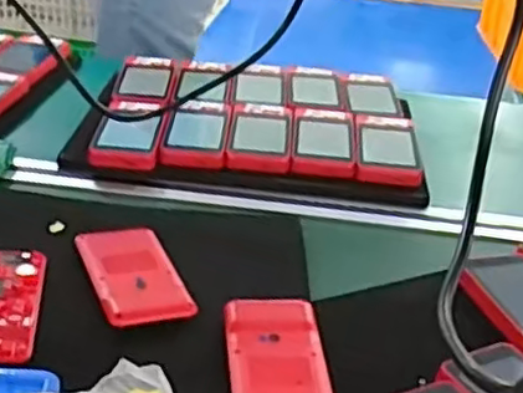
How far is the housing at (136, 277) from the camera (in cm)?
58.9
